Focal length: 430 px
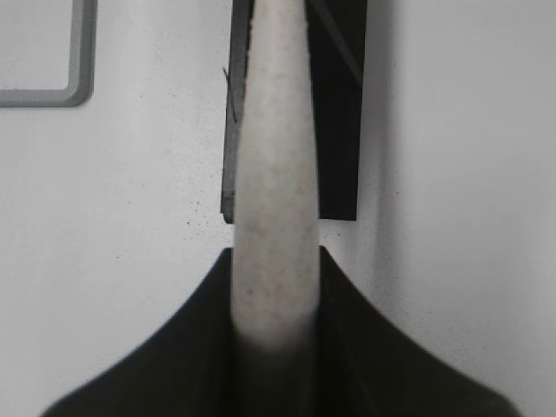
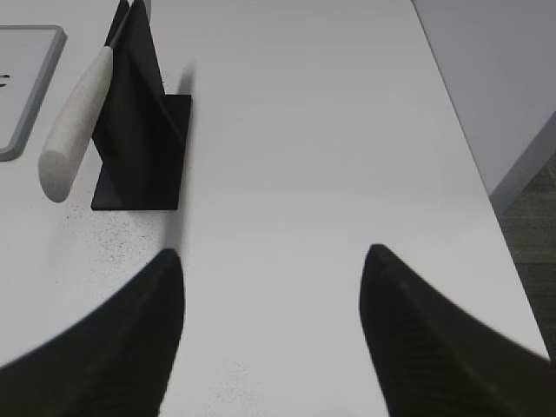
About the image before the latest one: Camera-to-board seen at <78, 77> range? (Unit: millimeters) 257 mm
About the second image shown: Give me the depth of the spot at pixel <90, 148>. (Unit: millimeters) 439 mm
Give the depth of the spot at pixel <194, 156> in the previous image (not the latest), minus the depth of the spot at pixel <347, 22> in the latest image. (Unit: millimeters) -326 mm
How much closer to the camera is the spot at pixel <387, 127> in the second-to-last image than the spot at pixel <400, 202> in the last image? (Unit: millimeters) 171 mm
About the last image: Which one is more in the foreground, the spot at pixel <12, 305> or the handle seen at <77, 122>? the handle seen at <77, 122>
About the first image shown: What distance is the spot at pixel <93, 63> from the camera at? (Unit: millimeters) 263 mm
